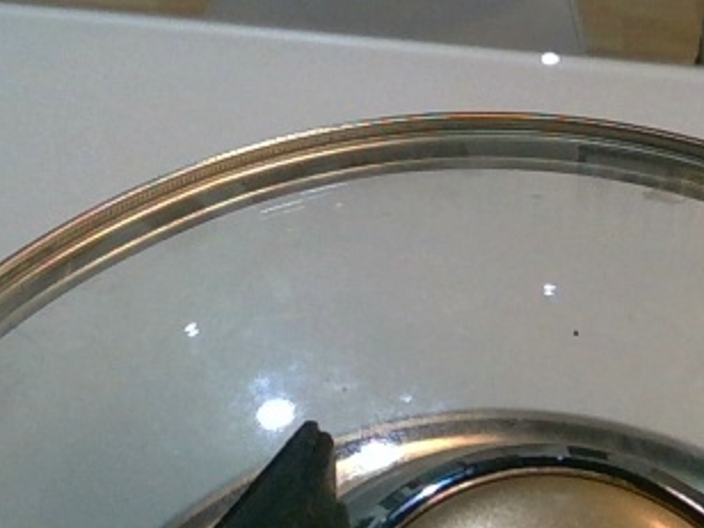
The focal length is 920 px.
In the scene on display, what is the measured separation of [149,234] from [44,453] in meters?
0.044

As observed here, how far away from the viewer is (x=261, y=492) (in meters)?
0.085

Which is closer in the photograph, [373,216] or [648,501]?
[648,501]

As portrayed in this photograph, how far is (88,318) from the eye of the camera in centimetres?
17.6

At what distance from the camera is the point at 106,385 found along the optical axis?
17.4 cm

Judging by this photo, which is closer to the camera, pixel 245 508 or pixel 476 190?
pixel 245 508

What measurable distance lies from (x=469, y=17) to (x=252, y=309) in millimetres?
994

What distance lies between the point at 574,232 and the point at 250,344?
0.068 meters

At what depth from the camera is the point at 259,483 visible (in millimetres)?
87

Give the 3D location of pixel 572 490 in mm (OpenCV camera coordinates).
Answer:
(20, 21, 82)

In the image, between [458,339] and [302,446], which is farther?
[458,339]

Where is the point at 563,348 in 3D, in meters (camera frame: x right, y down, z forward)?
(0.041, 0.016, 0.173)

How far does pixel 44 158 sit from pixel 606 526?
500mm

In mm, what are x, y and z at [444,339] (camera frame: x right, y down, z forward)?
(18, 15, 177)

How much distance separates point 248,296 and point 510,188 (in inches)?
2.24

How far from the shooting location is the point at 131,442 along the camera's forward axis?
0.171m

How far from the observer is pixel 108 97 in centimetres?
56.7

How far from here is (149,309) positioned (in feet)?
0.586

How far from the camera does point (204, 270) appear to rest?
181 mm

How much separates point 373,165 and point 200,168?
0.113ft

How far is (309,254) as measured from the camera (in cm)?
18.3
